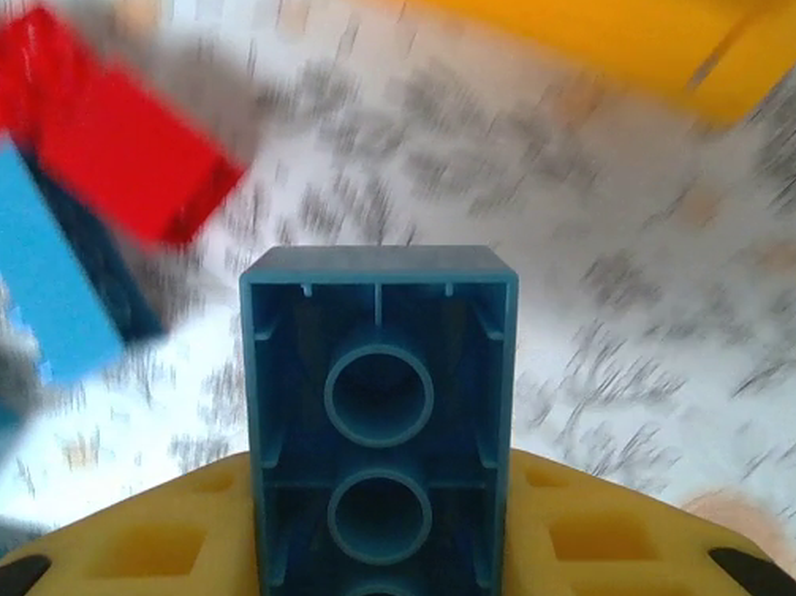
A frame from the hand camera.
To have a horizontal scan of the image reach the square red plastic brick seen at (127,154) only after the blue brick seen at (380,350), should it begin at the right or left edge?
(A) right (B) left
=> A
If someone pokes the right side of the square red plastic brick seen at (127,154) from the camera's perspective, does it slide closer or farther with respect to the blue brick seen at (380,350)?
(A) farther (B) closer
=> A
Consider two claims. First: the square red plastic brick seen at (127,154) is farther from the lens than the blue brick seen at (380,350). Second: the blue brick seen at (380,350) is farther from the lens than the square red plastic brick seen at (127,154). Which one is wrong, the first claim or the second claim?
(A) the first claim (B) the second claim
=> B
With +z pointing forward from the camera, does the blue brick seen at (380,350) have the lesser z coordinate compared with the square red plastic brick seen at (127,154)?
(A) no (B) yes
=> B
